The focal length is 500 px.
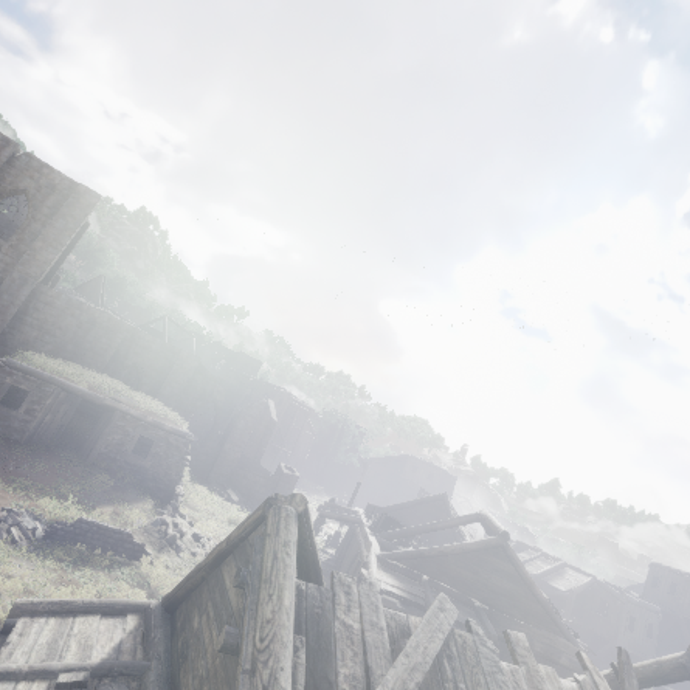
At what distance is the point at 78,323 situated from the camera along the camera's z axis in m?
30.0

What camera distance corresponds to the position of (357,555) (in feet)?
81.0

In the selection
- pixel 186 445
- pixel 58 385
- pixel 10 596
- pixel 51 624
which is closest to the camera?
pixel 51 624

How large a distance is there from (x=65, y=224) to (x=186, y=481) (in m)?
16.1

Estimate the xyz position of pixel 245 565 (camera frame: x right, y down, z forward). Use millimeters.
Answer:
(-1341, 3017, 7507)

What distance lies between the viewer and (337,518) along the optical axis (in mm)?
29614

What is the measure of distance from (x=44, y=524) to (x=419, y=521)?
22.7 m

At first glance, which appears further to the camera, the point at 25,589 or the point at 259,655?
the point at 25,589

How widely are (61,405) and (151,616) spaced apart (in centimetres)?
1541

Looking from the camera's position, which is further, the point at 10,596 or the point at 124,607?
the point at 10,596

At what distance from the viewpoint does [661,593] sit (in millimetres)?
41034

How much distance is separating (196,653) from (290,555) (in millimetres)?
2466

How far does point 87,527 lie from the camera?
18.1m

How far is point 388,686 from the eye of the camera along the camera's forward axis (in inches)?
245

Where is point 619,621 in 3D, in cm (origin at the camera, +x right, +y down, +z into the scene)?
(1813, 1783, 3354)

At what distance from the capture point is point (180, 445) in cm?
2478

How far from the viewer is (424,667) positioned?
22.0 feet

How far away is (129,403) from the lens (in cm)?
2432

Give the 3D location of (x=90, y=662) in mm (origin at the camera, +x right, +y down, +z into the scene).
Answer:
(-3819, 4762, 8562)

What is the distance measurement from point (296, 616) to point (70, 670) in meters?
4.22

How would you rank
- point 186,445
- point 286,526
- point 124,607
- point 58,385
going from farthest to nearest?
point 186,445, point 58,385, point 124,607, point 286,526

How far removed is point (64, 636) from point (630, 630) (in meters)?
37.2

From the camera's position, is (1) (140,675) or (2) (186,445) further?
(2) (186,445)
